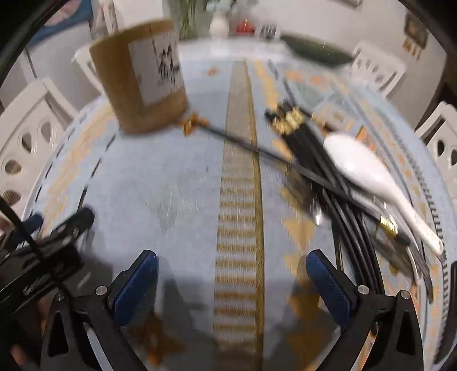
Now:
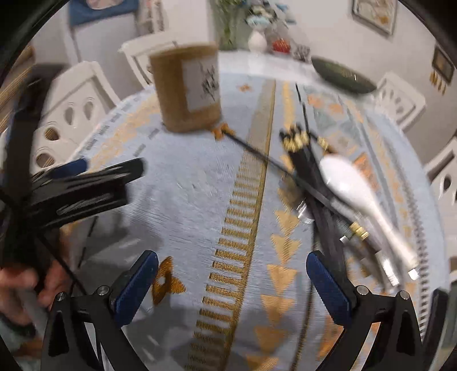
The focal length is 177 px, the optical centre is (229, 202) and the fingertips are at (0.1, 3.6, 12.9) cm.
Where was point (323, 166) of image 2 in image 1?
[328, 147]
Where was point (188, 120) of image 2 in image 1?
[147, 115]
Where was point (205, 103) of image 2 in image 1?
[164, 91]
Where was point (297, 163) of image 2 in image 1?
[295, 148]
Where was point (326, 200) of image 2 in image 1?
[342, 192]
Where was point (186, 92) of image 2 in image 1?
[138, 81]
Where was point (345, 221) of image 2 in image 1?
[369, 216]
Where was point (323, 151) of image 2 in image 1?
[321, 130]
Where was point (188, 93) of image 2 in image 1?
[141, 82]
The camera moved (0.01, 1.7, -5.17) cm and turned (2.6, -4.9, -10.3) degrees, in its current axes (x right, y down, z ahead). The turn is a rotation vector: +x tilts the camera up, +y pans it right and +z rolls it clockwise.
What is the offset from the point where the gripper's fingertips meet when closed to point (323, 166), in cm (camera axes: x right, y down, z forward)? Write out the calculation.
Match in image 1: (328, 147)
Lens distortion: too large to triangulate
Depth ≈ 18.4 cm
Right of the camera ≈ 11.0 cm
Down from the camera ≈ -4.3 cm
Offset = (right, down, depth) - fingertips = (11.0, -4.3, 18.4) - (0.1, 3.6, 12.9) = (10.9, -7.9, 5.5) cm
Between the fingers? no
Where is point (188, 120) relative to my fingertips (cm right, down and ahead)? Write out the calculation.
Match in image 1: (147, 115)
Lens distortion: too large to triangulate
Depth ≈ 21.7 cm
Right of the camera ≈ -5.5 cm
Down from the camera ≈ -11.2 cm
Offset = (right, down, depth) - fingertips = (-5.5, -11.2, 21.7) - (0.1, 3.6, 12.9) = (-5.6, -14.8, 8.8) cm
Between the fingers? no
